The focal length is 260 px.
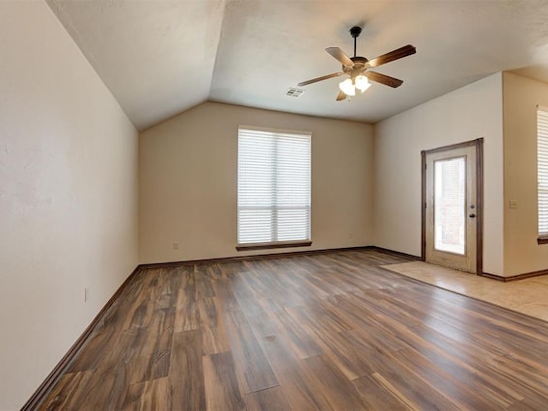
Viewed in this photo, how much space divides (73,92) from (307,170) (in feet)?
13.8

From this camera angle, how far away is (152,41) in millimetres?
2401

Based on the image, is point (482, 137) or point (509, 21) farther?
point (482, 137)

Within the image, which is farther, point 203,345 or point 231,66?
point 231,66

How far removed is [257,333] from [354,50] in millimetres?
3205

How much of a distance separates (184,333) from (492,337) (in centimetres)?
263

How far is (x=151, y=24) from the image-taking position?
2189 millimetres

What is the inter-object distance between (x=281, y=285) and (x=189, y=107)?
339 cm

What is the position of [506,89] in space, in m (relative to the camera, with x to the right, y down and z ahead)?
(3.37, -1.68, 3.57)

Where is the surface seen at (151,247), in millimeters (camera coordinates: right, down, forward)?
(-2112, 733, 4630)

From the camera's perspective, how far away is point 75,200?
2.09 metres

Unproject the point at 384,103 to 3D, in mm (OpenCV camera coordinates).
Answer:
(2105, -1928, 4805)

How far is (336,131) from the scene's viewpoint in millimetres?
5844

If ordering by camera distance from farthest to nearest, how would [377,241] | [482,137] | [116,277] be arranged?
[377,241] > [482,137] > [116,277]

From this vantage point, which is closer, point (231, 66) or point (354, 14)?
point (354, 14)

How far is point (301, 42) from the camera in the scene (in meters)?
2.96

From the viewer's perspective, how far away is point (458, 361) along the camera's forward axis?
179cm

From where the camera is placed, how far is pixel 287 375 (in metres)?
1.70

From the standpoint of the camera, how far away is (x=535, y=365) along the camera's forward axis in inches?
67.4

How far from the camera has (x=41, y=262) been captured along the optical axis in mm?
1590

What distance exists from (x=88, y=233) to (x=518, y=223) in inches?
212

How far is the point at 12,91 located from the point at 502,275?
528 centimetres

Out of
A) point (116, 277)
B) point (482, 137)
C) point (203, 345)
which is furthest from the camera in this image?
point (482, 137)
